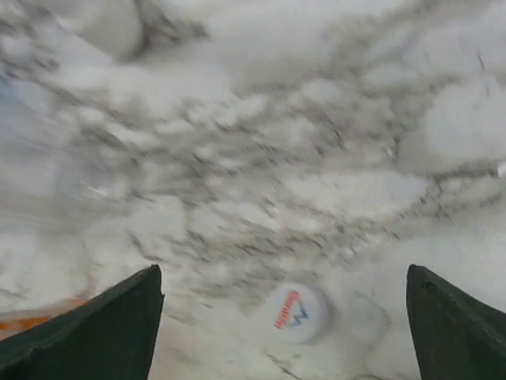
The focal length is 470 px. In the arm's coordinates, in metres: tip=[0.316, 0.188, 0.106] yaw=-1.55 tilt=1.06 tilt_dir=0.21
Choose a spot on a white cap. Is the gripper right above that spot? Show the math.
White cap: pixel (295, 306)
Where the gripper would land: (354, 283)
Error right in the picture ≈ -0.032 m
Error up in the picture ≈ -0.011 m
Picture right, in the arm's axes = (cos(yaw), sin(yaw)) = (cos(-1.55), sin(-1.55)) = (0.021, -1.000)
Picture up, in the arm's axes = (-sin(yaw), cos(yaw)) = (1.000, 0.021)
Move = error right · picture right + error up · picture up = -0.032 · (0.021, -1.000) + (-0.011) · (1.000, 0.021) = (-0.012, 0.032) m
Target = tip + move = (0.316, 0.188) + (-0.012, 0.032) = (0.304, 0.220) m
Length of the move = √((-0.012)² + 0.032²) = 0.034 m
Lined up (within 0.02 m)? 0.034 ≥ 0.02, so no
